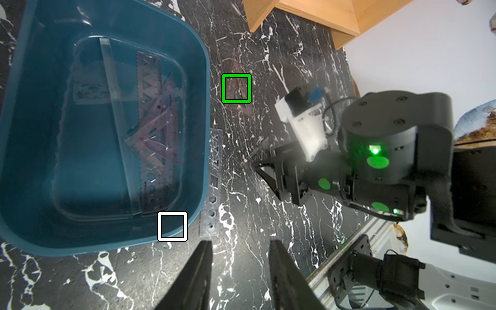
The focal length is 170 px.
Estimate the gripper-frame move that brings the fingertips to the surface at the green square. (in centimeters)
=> The gripper-frame move from the fingertips to the surface at the green square is 1.1 cm left, 3.8 cm up and 28.4 cm forward.
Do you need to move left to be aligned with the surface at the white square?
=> yes
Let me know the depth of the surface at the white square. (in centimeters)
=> The surface at the white square lies at roughly 19.2 cm from the camera.
